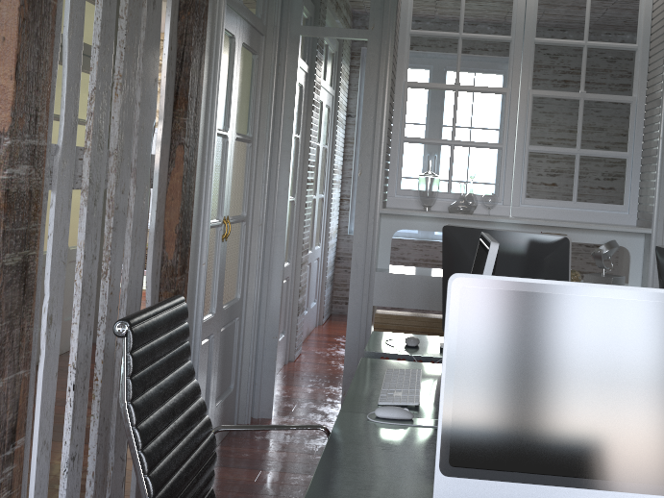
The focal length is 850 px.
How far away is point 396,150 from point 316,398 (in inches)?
63.0

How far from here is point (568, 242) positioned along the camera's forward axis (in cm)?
289

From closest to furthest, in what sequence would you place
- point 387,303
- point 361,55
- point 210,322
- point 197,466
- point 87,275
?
1. point 197,466
2. point 87,275
3. point 210,322
4. point 387,303
5. point 361,55

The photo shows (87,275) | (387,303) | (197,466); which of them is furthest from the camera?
(387,303)

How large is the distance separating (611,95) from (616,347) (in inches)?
148

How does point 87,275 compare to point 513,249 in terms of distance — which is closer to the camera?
point 87,275

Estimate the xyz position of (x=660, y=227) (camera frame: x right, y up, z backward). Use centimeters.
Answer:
(177, 11, -449)

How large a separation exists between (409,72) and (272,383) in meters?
1.95

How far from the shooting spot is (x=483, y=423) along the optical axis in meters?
1.40

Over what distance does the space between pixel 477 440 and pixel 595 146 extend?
3812mm

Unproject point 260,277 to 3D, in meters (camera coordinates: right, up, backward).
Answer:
(-0.38, -0.15, -4.67)

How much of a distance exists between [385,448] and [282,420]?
2841 millimetres

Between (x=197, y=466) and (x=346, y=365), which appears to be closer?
(x=197, y=466)

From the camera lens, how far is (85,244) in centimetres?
245

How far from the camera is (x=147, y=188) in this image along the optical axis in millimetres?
2920

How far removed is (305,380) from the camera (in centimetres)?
577

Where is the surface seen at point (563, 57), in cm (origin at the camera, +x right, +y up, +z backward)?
(136, 112, -485)

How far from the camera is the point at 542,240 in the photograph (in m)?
2.94

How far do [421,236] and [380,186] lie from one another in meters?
3.93

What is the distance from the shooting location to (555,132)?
16.0ft

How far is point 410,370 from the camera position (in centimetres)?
283

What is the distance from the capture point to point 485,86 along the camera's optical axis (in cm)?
491

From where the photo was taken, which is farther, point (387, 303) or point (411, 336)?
point (387, 303)
